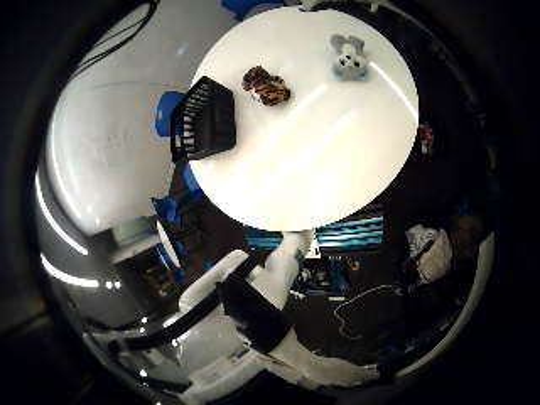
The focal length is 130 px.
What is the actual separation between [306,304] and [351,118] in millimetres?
1930

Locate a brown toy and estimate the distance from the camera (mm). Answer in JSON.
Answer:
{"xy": [265, 83], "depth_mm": 270}

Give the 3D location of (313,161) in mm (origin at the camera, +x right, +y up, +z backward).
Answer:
(126, 108, -335)

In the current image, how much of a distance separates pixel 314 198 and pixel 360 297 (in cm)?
163.2

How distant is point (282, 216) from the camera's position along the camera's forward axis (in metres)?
0.432

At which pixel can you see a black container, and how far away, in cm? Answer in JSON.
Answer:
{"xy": [210, 118], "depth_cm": 32.8}

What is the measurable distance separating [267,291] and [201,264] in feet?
12.154

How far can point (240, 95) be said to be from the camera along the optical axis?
39.4 cm

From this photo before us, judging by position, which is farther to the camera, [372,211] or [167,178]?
[167,178]

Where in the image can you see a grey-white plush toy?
[350,59]

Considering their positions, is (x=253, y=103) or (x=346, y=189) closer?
(x=346, y=189)

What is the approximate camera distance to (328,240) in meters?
0.429

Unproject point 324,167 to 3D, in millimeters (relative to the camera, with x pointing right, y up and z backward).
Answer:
(155, 87, -322)

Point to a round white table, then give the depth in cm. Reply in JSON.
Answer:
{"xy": [321, 152], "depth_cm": 31.6}

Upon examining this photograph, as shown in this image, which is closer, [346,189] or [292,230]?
[346,189]

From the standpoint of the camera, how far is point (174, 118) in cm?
48.3

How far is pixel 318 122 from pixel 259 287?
423 millimetres

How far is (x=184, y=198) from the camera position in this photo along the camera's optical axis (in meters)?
0.937

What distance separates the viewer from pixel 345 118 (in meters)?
0.257

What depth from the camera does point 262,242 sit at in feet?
1.988

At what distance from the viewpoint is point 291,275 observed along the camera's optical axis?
27.7 cm

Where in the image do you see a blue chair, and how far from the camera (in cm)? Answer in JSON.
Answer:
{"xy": [171, 115], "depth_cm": 45.7}
